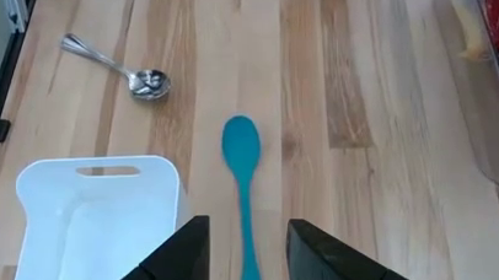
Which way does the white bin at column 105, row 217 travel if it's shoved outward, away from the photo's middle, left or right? Left.
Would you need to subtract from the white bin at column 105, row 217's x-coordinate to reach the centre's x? No.
